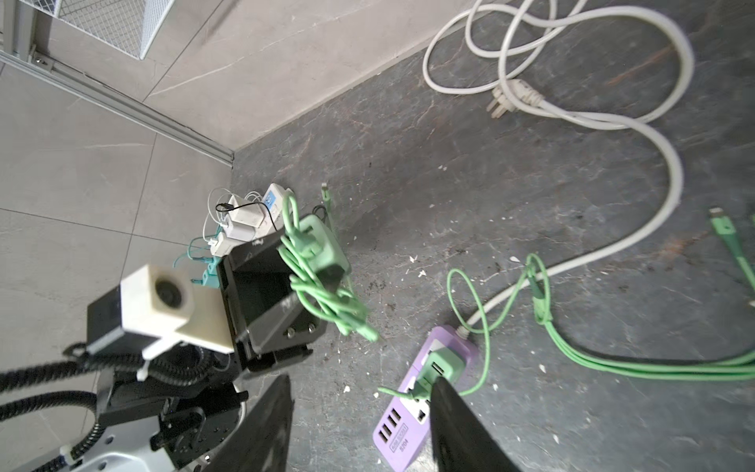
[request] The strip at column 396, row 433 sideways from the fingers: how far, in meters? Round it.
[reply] 0.04 meters to the right or so.
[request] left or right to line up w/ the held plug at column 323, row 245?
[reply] Left, that's it.
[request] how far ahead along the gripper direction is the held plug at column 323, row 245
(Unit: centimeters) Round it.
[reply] About 10 centimeters along the axis.
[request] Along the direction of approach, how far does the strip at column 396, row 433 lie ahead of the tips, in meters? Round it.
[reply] 0.11 meters in the pointing direction.
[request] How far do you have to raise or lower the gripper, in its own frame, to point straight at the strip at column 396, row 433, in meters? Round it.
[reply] Shift 0.24 meters down.
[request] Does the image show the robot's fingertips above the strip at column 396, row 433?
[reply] Yes.
